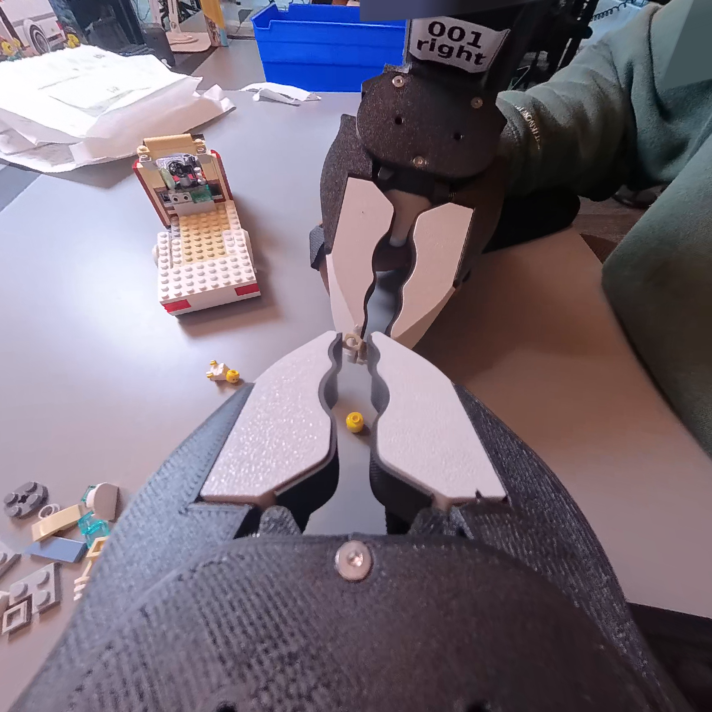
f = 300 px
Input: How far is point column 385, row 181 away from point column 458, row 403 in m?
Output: 0.122 m
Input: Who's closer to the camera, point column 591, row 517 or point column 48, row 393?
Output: point column 591, row 517
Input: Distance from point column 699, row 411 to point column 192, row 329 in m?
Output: 0.323 m
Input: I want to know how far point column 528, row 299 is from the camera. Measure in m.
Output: 0.241 m
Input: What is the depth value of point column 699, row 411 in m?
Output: 0.172 m
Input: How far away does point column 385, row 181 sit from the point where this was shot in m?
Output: 0.152 m
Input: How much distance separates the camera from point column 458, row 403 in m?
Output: 0.088 m
